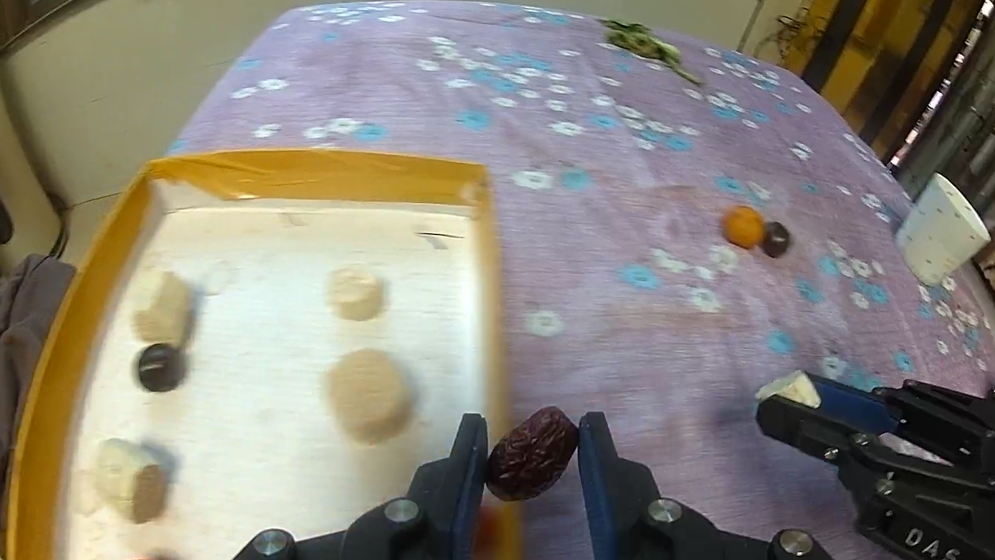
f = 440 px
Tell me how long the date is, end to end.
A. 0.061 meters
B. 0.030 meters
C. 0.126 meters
B

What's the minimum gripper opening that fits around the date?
0.019 meters

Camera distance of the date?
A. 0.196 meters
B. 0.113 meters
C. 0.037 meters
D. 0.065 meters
B

